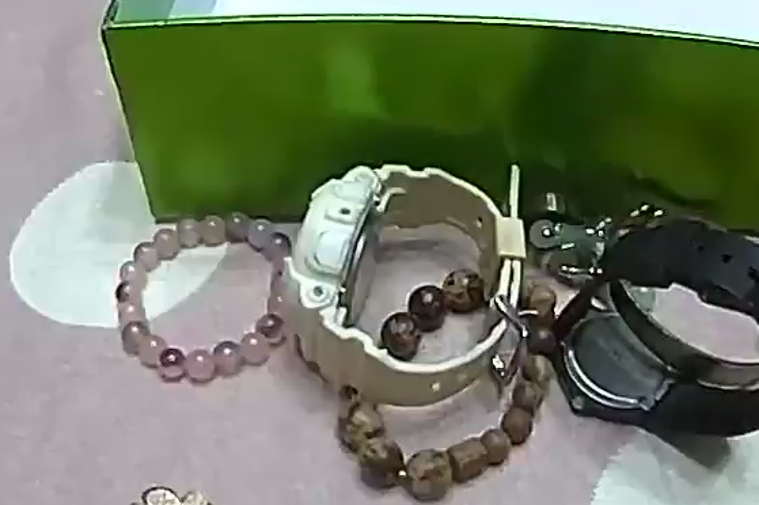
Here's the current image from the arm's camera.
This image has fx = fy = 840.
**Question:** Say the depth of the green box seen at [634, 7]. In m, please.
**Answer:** 0.321 metres

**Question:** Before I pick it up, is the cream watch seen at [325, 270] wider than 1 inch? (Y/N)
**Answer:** Y

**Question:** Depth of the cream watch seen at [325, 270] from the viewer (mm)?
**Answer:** 197 millimetres

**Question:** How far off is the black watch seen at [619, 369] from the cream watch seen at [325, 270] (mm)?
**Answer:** 82 millimetres

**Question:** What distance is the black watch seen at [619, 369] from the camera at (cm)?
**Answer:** 21.3 centimetres

